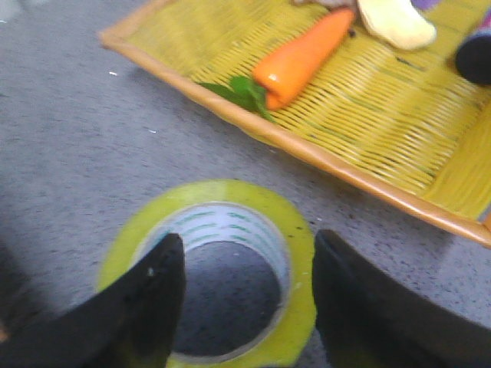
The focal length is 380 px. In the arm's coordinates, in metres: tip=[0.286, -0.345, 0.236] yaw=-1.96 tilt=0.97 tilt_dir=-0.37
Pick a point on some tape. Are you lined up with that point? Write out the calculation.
Tape: at (244, 214)
Where the gripper would land if lowered vertically: (244, 350)
Gap right in the picture: about -0.001 m
Gap up in the picture: about 0.065 m
Picture right, in the arm's axes = (cos(yaw), sin(yaw)) = (cos(-1.96), sin(-1.96)) = (-0.379, -0.925)
Picture up, in the arm's axes = (-sin(yaw), cos(yaw)) = (0.925, -0.379)
Move = gap right * picture right + gap up * picture up = -0.001 * (-0.379, -0.925) + 0.065 * (0.925, -0.379) = (0.061, -0.024) m
Target = tip + move = (0.286, -0.345) + (0.061, -0.024) = (0.347, -0.369) m
Distance to move = sqrt(0.061^2 + (-0.024)^2) = 0.066 m
Lined up (within 0.02 m)? 0.066 >= 0.02, so no
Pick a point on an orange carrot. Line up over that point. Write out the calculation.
Orange carrot: at (287, 69)
Where the gripper would land if lowered vertically: (244, 350)
Gap right in the picture: about 0.031 m
Gap up in the picture: about 0.187 m
Picture right, in the arm's axes = (cos(yaw), sin(yaw)) = (cos(-1.96), sin(-1.96)) = (-0.379, -0.925)
Picture up, in the arm's axes = (-sin(yaw), cos(yaw)) = (0.925, -0.379)
Move = gap right * picture right + gap up * picture up = 0.031 * (-0.379, -0.925) + 0.187 * (0.925, -0.379) = (0.161, -0.100) m
Target = tip + move = (0.286, -0.345) + (0.161, -0.100) = (0.447, -0.445) m
Distance to move = sqrt(0.161^2 + (-0.100)^2) = 0.190 m
Lined up before moving (within 0.02 m)? 0.190 >= 0.02, so no
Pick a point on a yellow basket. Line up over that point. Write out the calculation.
Yellow basket: at (387, 119)
Where the gripper would land if lowered vertically: (244, 350)
Gap right in the picture: about 0.112 m
Gap up in the picture: about 0.167 m
Picture right, in the arm's axes = (cos(yaw), sin(yaw)) = (cos(-1.96), sin(-1.96)) = (-0.379, -0.925)
Picture up, in the arm's axes = (-sin(yaw), cos(yaw)) = (0.925, -0.379)
Move = gap right * picture right + gap up * picture up = 0.112 * (-0.379, -0.925) + 0.167 * (0.925, -0.379) = (0.112, -0.167) m
Target = tip + move = (0.286, -0.345) + (0.112, -0.167) = (0.398, -0.512) m
Distance to move = sqrt(0.112^2 + (-0.167)^2) = 0.201 m
Lined up before moving (within 0.02 m)? 0.201 >= 0.02, so no
